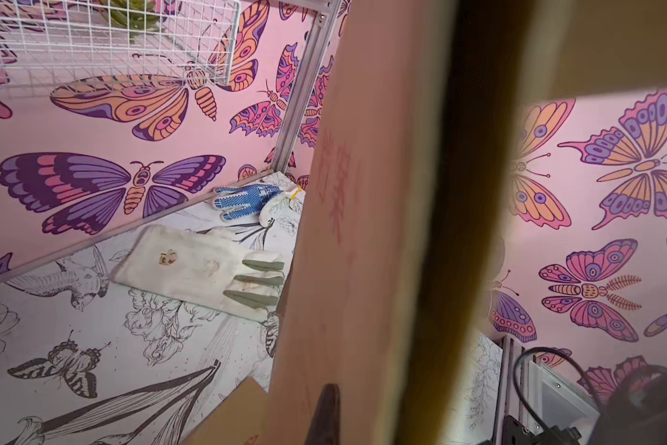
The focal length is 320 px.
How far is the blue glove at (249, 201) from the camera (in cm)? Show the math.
Physical span ≈ 12.4 cm
Edge pixels: (214, 205), (269, 199)
Apparent span = √((269 - 214)² + (205 - 199)²) = 55 px
Distance = focal length · physical span / apparent span = 320 · 12.4 / 55 = 72.1 cm
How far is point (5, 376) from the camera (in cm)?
36.0
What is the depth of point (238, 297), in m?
0.55
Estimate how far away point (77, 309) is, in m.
0.44
